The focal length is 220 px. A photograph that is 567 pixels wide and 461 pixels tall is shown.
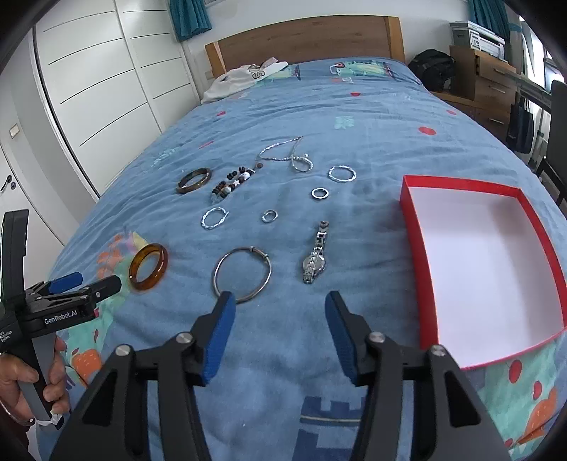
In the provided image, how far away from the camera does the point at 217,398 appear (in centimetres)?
14.6

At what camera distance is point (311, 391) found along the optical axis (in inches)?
5.46

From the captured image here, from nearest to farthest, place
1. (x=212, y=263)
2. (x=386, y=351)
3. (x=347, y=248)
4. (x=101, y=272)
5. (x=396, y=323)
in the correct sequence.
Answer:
(x=386, y=351)
(x=396, y=323)
(x=347, y=248)
(x=212, y=263)
(x=101, y=272)

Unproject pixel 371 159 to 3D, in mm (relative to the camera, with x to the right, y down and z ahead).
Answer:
(147, -127, 314)

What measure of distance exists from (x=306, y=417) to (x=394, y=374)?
0.119 m

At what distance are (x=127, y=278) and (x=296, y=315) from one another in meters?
0.263

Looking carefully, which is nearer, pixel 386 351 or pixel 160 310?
pixel 386 351

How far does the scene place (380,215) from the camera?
0.229 metres

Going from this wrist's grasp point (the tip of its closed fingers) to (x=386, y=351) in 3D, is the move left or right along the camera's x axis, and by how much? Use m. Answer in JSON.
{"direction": "right", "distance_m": 0.038}

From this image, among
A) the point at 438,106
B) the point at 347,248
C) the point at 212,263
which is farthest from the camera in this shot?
the point at 438,106

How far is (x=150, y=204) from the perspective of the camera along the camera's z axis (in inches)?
15.03

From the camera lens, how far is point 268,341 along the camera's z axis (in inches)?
6.85

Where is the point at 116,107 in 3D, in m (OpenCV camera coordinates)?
(-1.003, -0.805, 0.861)

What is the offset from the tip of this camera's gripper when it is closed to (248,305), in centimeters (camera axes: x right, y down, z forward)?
(-3.2, 2.8, 7.5)

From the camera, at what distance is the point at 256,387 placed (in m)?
0.149

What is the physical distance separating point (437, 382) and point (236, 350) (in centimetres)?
16.5

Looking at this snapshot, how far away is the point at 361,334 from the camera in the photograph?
0.254ft

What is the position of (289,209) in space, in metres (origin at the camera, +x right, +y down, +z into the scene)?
(0.012, -0.037, 0.273)

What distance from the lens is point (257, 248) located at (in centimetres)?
24.7

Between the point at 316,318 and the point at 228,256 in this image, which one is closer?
the point at 316,318

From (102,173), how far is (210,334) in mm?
1321

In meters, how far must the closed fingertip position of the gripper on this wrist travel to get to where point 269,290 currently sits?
0.081

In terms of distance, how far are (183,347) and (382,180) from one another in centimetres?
29.6

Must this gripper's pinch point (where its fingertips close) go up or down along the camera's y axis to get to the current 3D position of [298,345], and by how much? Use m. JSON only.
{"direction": "down", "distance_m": 0.052}

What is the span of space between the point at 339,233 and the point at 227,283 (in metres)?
0.132

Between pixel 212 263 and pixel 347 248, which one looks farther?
pixel 212 263

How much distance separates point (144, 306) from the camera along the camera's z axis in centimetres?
22.8
